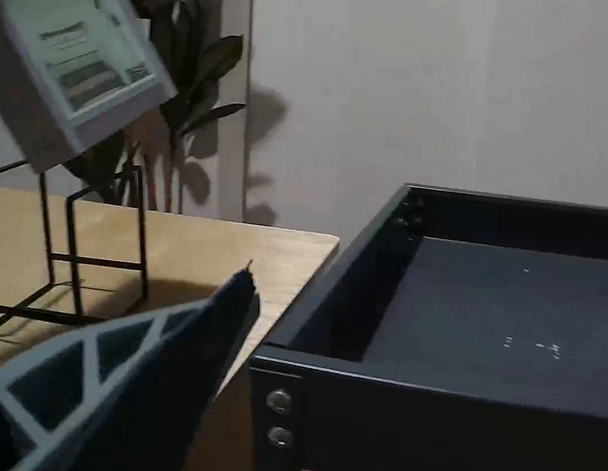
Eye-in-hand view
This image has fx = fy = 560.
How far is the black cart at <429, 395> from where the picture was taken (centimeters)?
24.8 cm
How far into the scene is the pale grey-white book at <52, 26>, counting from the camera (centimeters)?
41.9 cm
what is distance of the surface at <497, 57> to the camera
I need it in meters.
1.390 m
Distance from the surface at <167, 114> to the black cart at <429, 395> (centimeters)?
152.5 cm
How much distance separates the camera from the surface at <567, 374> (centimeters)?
35.3 cm
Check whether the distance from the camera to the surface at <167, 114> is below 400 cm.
yes
